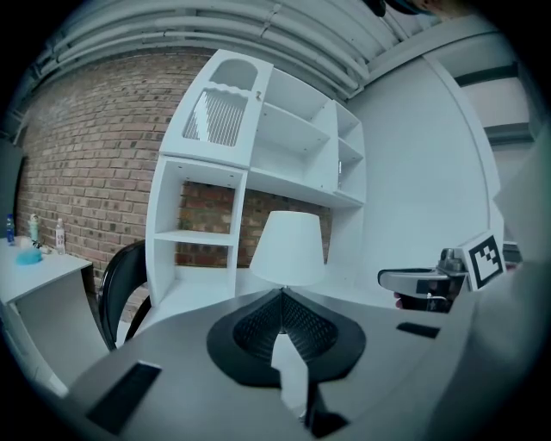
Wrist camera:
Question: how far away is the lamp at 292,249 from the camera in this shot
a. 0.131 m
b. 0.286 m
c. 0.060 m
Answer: b.

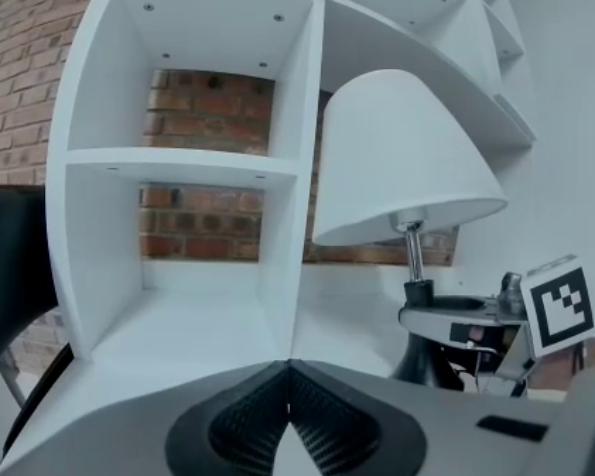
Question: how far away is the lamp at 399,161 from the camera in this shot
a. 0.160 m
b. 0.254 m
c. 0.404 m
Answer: a.

